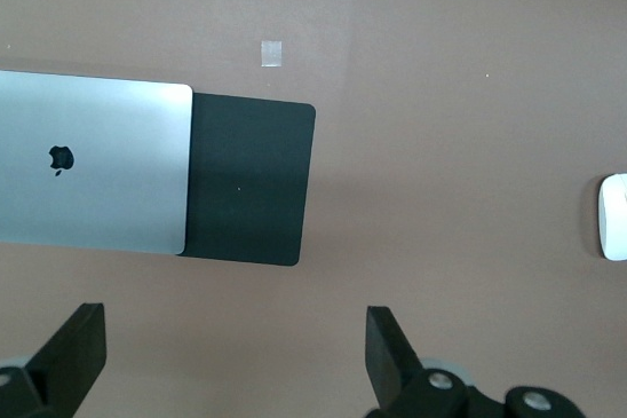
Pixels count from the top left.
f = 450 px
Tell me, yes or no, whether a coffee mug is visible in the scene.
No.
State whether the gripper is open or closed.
Open.
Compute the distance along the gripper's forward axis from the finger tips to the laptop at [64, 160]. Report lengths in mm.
369 millimetres in the pointing direction.
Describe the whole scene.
A silver laptop with a dark Apple logo lies partly over a flat black rectangular pad on a plain beige-grey surface. A white, rounded object is cut off at the right edge, and a small pale square sits near the top. Two black gripper fingers reach in from the bottom.
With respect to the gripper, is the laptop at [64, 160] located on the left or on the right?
It's left for the laptop at [64, 160].
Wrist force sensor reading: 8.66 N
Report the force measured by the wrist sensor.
8.66 N
